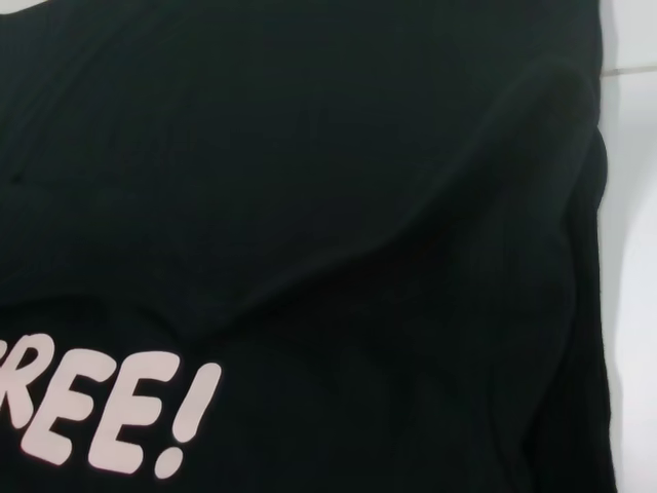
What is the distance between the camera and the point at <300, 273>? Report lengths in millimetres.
291 mm.
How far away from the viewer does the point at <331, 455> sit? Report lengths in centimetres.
24.2 cm.
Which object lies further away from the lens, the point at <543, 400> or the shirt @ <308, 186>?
The shirt @ <308, 186>.
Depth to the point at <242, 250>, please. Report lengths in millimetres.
315 mm.
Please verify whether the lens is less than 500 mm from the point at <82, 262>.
Yes.
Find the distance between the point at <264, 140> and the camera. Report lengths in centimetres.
35.4 cm.
